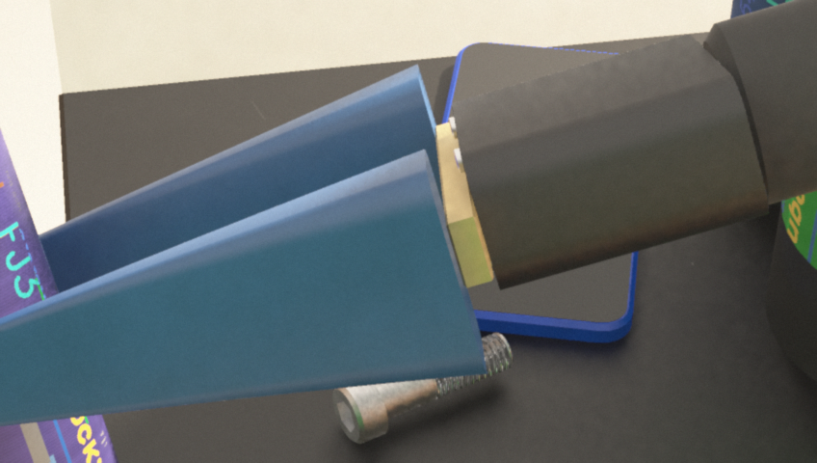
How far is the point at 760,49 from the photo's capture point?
39.2cm

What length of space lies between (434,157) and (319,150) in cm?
2.7

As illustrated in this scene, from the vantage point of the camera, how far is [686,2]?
1.037 metres

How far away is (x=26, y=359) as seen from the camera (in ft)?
1.233

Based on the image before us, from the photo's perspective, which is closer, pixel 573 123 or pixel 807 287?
pixel 573 123

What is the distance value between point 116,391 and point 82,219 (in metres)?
0.086

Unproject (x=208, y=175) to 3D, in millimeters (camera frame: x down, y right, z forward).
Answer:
(-13, -47, 448)

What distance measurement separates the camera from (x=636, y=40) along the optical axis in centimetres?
72.2

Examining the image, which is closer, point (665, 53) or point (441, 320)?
point (441, 320)

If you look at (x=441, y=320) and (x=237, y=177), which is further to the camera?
(x=237, y=177)

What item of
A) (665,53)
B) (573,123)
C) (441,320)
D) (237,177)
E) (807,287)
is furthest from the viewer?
(807,287)

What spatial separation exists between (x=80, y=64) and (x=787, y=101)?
65.8 centimetres

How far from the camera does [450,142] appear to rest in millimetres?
436

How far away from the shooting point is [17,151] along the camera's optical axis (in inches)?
76.96

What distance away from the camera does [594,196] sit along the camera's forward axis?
37.8 cm

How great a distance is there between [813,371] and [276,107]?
8.61 inches

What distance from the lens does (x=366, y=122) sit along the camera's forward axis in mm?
445

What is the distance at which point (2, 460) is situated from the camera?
0.398m

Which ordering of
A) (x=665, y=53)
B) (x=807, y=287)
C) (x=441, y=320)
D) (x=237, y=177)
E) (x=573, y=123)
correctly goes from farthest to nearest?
1. (x=807, y=287)
2. (x=237, y=177)
3. (x=665, y=53)
4. (x=573, y=123)
5. (x=441, y=320)

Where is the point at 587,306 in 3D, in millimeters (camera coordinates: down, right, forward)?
(23, 56, 597)

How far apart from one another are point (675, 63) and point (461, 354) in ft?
0.296

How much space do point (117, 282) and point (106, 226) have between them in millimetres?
83

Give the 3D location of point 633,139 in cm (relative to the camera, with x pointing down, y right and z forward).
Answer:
(-1.8, 4.4, 37.5)
